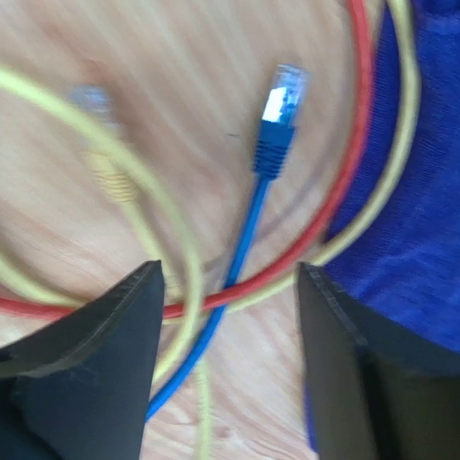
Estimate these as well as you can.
Input: If the gripper were to line up with the blue plug at (274,126), would it shift left or right? Reply in plain English.
Output: In this image, the blue plug at (274,126) sits on the gripper's right.
Input: Where along the depth axis is the blue plug at (274,126), counting from the camera, in centimetres? A rough figure will do. Reply in plain English.
Output: From where the picture was taken, the blue plug at (274,126) is about 18 centimeters away.
